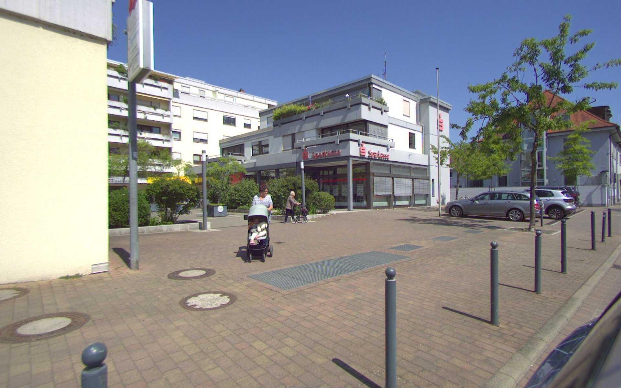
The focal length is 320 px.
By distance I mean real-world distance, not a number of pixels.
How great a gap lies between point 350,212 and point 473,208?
6.47m

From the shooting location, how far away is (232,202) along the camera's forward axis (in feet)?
86.4

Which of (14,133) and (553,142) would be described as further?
(553,142)

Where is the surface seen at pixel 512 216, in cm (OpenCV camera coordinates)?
(1002, 120, 1559)

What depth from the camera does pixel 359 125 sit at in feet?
86.2

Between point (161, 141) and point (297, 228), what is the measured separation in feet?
93.8

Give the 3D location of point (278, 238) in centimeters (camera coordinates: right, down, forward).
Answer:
(-82, 137, 951)

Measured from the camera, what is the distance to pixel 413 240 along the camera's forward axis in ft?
30.9

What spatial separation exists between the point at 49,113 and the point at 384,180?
2053 centimetres

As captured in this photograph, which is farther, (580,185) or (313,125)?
(580,185)

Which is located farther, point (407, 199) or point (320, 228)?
point (407, 199)

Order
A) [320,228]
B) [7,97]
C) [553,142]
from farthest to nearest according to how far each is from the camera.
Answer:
1. [553,142]
2. [320,228]
3. [7,97]

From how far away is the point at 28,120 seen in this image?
4.89 meters

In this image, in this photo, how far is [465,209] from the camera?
56.1 ft

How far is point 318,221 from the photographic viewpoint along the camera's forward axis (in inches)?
607

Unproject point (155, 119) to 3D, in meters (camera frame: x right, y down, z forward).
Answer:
(-16.50, -7.46, 35.04)

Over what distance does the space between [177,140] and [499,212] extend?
112ft

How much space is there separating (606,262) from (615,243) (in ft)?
10.7

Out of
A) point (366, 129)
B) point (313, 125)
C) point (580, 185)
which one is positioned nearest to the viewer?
point (366, 129)

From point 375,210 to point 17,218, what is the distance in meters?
17.8

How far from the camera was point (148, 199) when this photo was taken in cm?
1242

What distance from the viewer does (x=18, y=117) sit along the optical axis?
15.7 feet

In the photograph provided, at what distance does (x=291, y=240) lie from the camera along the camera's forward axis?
916cm
